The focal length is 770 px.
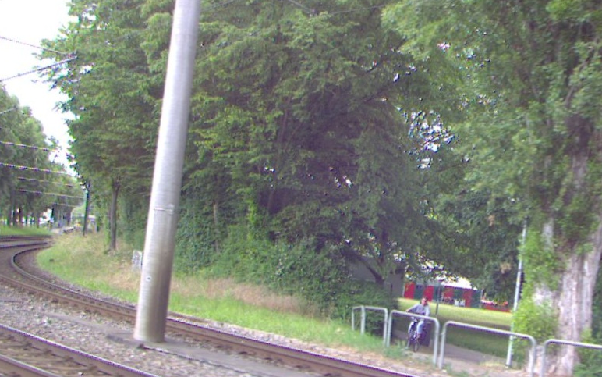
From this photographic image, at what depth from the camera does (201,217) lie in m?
32.0

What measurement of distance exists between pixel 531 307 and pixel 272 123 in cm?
1221

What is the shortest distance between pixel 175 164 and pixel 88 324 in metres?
3.27

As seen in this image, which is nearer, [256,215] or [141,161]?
[256,215]

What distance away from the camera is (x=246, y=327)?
17.6 m

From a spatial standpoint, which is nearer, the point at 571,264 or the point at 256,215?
the point at 571,264

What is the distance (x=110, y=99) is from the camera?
31077 mm

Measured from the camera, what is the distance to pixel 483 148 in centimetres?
1511

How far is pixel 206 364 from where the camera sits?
1040 centimetres

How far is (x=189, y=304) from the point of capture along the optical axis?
20.2m

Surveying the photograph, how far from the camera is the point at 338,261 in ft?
90.3

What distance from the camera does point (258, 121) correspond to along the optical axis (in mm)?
25959

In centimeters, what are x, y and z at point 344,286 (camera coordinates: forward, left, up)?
(2681, -153, -330)

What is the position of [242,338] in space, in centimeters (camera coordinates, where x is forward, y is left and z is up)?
(1525, 115, -285)

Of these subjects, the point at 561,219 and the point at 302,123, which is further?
the point at 302,123

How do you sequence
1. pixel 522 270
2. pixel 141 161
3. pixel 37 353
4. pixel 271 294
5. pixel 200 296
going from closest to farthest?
pixel 37 353 < pixel 522 270 < pixel 200 296 < pixel 271 294 < pixel 141 161

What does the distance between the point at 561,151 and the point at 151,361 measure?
904 cm

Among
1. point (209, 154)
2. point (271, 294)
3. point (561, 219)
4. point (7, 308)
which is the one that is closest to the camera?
point (561, 219)

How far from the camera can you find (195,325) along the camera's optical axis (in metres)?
16.8

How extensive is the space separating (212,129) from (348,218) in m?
5.96

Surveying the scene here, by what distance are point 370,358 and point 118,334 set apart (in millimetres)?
4567

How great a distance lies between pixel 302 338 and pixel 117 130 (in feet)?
69.6

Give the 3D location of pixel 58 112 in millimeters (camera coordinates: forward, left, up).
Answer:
(41860, 12135, 3564)
